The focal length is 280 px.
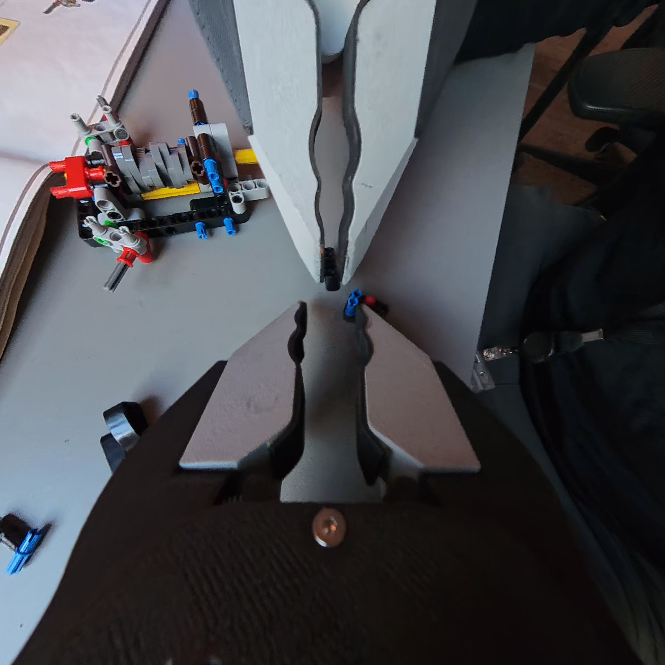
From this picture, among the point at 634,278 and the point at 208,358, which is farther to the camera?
the point at 634,278

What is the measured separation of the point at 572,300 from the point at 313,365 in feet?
0.77

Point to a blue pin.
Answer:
[352,302]

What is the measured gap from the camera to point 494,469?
0.206 feet

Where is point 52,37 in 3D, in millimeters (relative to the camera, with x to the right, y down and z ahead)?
(-192, -202, 191)

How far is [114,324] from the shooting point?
0.15 metres

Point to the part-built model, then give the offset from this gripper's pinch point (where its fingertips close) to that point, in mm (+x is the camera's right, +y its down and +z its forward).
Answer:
(154, 180), offset (-93, -65, -6)

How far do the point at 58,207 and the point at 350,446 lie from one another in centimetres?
21.5

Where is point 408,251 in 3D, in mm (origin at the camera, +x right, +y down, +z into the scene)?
(48, -52, 178)

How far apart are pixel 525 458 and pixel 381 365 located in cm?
4.4

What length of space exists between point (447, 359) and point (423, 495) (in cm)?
10.8

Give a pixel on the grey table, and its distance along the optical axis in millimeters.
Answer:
(215, 342), 150 millimeters

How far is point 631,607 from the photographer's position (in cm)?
22.1

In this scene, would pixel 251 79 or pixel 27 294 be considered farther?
pixel 27 294

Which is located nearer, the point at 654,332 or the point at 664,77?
the point at 654,332

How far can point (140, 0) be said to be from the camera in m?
0.21

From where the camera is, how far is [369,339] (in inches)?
4.11

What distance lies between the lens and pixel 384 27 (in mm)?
89

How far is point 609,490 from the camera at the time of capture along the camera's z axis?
21.6 centimetres

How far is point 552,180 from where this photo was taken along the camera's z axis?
105.1 centimetres
